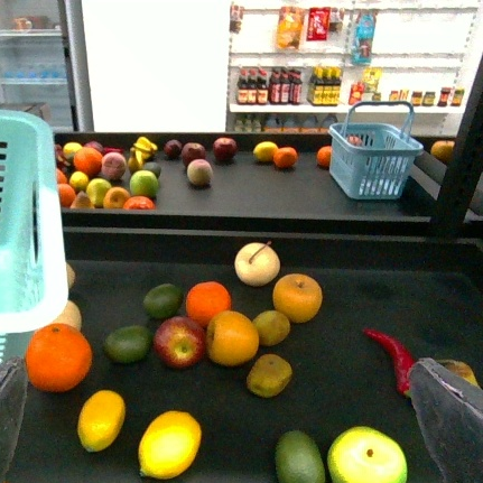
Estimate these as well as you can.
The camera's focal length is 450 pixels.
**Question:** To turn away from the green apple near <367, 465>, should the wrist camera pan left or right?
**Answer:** left

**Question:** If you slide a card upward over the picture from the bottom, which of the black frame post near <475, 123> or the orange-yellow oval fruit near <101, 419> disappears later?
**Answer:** the black frame post

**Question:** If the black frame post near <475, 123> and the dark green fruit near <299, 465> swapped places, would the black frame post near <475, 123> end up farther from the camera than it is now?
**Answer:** no

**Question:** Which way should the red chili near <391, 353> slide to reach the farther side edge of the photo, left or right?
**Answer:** left

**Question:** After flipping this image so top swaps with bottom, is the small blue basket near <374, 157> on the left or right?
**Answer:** right

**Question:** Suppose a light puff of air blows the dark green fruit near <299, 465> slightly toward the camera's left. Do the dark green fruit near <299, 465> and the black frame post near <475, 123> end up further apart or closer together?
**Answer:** further apart

